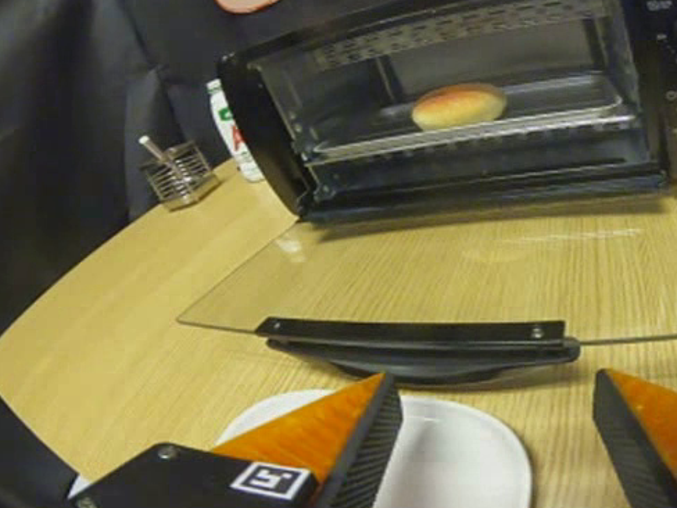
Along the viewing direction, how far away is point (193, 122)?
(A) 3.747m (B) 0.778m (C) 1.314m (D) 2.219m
C
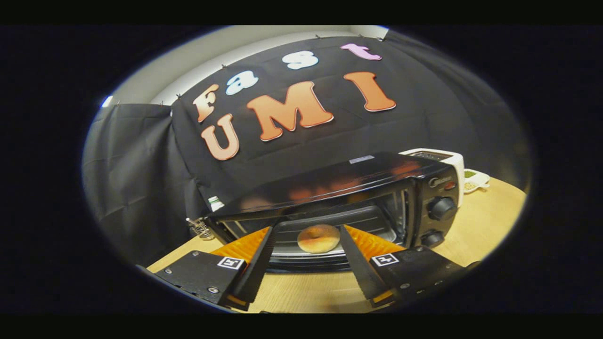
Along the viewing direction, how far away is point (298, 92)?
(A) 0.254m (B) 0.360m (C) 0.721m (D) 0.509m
C
